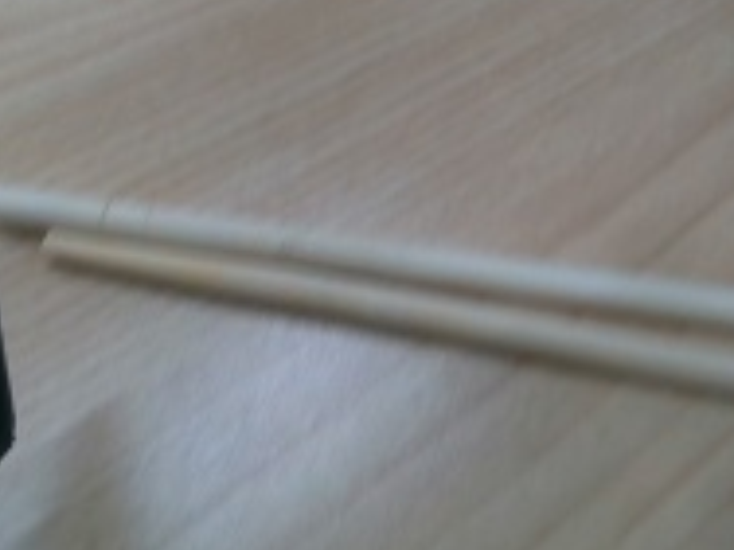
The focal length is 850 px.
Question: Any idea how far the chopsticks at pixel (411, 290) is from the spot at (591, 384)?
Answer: About 3.0 cm.

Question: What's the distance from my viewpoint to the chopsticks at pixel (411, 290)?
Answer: Somewhere near 13.0 cm.

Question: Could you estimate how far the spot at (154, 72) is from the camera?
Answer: I'd say 14.4 cm.

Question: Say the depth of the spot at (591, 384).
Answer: Depth: 12.4 cm.

